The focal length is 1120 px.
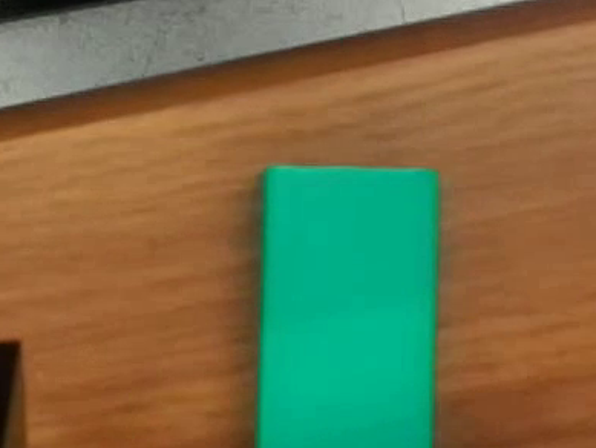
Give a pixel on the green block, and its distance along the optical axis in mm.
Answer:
(351, 352), 205 mm

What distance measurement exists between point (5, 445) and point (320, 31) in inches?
34.40

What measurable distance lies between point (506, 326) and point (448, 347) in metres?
0.011

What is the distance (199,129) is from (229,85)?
0.010 m

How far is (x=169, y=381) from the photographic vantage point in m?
0.212

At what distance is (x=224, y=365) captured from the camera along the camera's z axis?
213 mm

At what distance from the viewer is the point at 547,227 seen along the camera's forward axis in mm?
217

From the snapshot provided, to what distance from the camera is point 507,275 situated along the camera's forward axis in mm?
217

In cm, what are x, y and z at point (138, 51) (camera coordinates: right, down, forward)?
(-13.8, -14.9, 96.4)

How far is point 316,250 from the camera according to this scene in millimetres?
205

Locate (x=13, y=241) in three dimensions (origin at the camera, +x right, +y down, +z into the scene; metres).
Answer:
(-0.054, 0.003, 0.210)

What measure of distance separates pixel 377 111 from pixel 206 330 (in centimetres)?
5.2

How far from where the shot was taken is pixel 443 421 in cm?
21.6

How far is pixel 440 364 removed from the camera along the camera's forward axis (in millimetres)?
216

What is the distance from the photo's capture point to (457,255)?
216 millimetres
